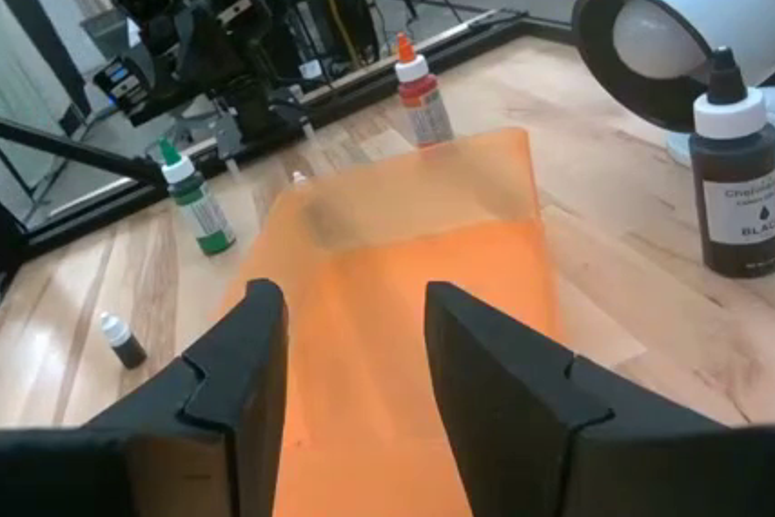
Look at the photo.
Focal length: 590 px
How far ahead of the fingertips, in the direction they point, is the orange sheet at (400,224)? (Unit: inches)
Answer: 13.1
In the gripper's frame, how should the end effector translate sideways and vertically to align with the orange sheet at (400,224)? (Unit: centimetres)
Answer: right 6.6, down 12.2
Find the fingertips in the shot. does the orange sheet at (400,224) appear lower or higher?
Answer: higher
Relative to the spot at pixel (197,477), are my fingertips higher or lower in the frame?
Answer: higher
